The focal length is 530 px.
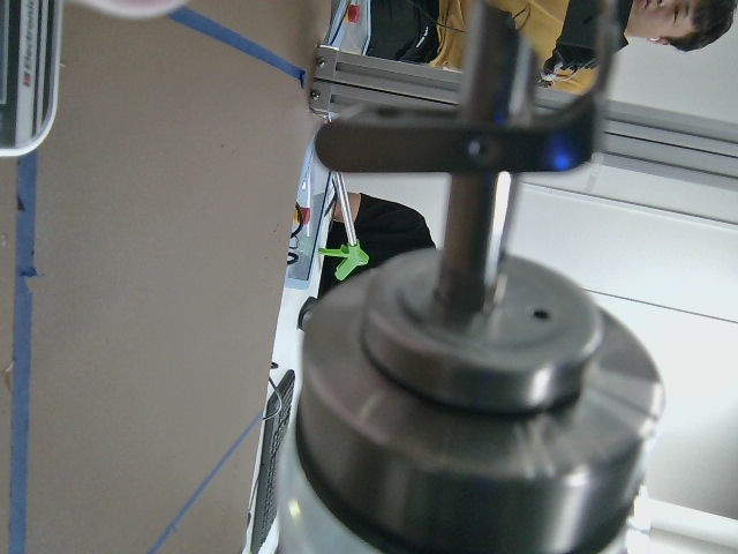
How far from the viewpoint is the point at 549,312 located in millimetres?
133

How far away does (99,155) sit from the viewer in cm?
25.9

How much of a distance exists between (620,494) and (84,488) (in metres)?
0.305

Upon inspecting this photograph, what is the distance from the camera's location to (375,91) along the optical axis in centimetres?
54.7

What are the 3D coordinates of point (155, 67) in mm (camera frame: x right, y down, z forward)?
(-117, -112, 288)

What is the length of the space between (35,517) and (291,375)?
946 mm

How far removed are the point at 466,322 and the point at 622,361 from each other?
0.041 metres

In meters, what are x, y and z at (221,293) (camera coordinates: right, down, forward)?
(-0.127, 0.016, 0.455)

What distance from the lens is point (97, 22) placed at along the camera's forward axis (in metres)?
0.238

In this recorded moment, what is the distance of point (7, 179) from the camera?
208 millimetres

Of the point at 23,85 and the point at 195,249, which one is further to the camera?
the point at 195,249

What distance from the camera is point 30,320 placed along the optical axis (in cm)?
23.8

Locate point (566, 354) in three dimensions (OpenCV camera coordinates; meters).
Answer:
(0.043, 0.018, 0.118)

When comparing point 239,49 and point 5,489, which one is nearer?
point 5,489

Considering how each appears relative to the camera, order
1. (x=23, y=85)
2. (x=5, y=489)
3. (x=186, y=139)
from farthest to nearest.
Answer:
(x=186, y=139), (x=5, y=489), (x=23, y=85)

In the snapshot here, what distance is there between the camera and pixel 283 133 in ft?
1.696

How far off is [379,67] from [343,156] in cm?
44.7

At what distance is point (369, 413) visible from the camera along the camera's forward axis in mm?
117

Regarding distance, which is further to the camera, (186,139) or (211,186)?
(211,186)

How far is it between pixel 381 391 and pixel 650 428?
6.1cm

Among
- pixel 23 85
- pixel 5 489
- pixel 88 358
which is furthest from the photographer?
pixel 88 358

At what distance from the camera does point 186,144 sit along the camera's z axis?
340 millimetres

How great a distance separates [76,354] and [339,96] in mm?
379
